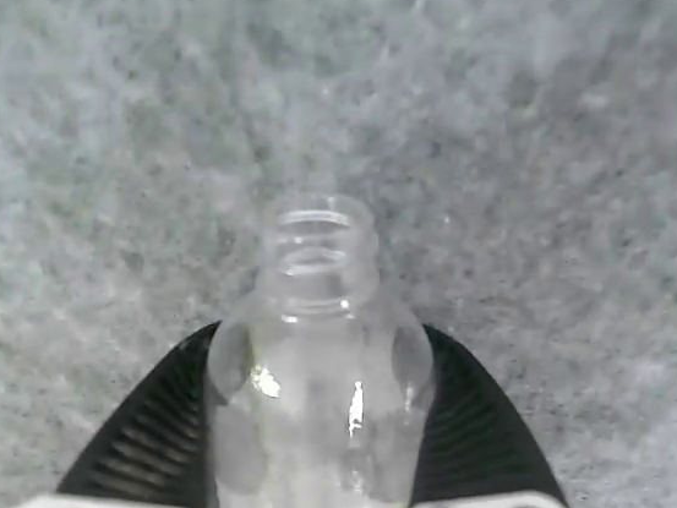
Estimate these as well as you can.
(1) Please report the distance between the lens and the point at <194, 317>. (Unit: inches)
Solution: Approximately 5 inches
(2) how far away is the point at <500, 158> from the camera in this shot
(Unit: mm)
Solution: Approximately 109 millimetres
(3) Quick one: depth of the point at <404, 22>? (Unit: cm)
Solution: Approximately 10 centimetres
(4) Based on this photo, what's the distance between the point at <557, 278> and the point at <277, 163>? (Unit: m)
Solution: Approximately 0.07 metres
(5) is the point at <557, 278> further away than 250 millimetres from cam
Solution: No
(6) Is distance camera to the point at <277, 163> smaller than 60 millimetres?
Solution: No
